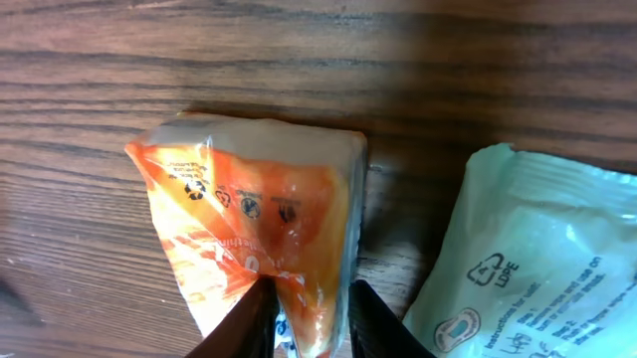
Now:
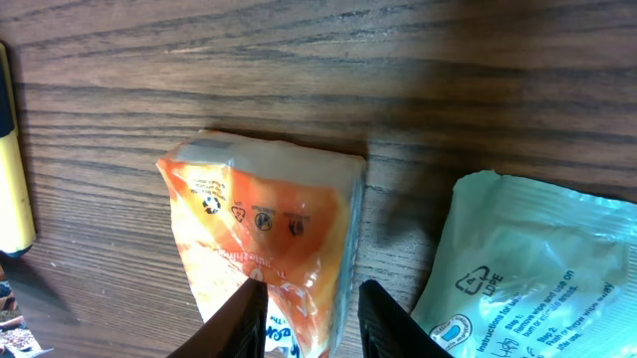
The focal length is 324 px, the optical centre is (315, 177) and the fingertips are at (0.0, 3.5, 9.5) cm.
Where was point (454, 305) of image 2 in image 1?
[463, 298]
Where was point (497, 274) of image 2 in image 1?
[512, 263]
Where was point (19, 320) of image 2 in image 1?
out of view
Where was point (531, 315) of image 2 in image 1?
[548, 308]
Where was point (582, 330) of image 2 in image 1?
[606, 323]
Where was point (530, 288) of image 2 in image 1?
[548, 278]
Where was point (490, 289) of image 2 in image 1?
[503, 280]
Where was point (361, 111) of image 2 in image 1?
[360, 79]
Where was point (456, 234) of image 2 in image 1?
[469, 217]
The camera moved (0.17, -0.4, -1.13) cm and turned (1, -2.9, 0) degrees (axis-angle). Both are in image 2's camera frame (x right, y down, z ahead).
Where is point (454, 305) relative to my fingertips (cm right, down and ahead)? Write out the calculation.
Match in image 1: (463, 298)
Lens distortion: small
Corrected for the turn = (463, 298) rotated by (-1, 2.9, 0) degrees = (484, 308)
Disparity in x = 484 - 454 = 30 px
Pixels from centre = 484 - 315 = 169 px
Depth = (focal length * move right - pixels from centre * move ahead) / disparity = (324 * 0.17 - 169 * (-1.13)) / 30 = (55.08 - (-190.97)) / 30 = 246.05 / 30 = 8.2 cm
Right of the camera = (x - centre x) * depth / focal length = (454 - 315) * 8.2 / 324 = 3.5 cm
Down from the camera = (y - centre y) * depth / focal length = (305 - 177) * 8.2 / 324 = 3.2 cm
From the fingertips = (right, down, depth) - fingertips = (3.5, 3.2, 8.2) - (0.0, 3.5, 9.5) = (3.5, -0.3, -1.3) cm
If I closed now, would that point be between the fingertips? maybe
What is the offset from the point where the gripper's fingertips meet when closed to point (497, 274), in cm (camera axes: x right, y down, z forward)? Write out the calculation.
Match in image 1: (512, 263)
Lens distortion: small
Corrected for the turn = (512, 263) rotated by (-1, 2.9, 0) degrees = (536, 272)
Disparity in x = 536 - 497 = 39 px
Pixels from centre = 536 - 315 = 221 px
Depth = (focal length * move right - pixels from centre * move ahead) / disparity = (324 * 0.17 - 221 * (-1.13)) / 39 = (55.08 - (-249.73)) / 39 = 304.81 / 39 = 7.8 cm
Right of the camera = (x - centre x) * depth / focal length = (497 - 315) * 7.8 / 324 = 4.4 cm
Down from the camera = (y - centre y) * depth / focal length = (274 - 177) * 7.8 / 324 = 2.3 cm
From the fingertips = (right, down, depth) - fingertips = (4.4, 2.3, 7.8) - (0.0, 3.5, 9.5) = (4.4, -1.2, -1.7) cm
If I closed now, would that point be between the fingertips? maybe
